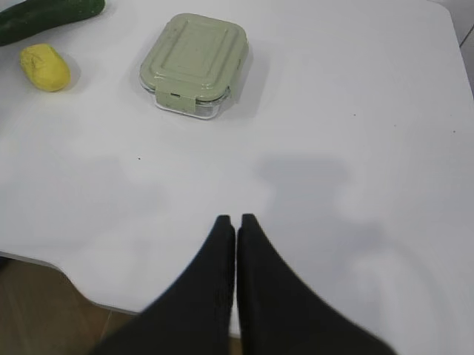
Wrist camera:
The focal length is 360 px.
To be level with the lunch box seen at x=193, y=62, the gripper must still advance 13.0 inches.
The TCP must translate sideways to align with the lunch box seen at x=193, y=62, by 1.6 inches to the left.
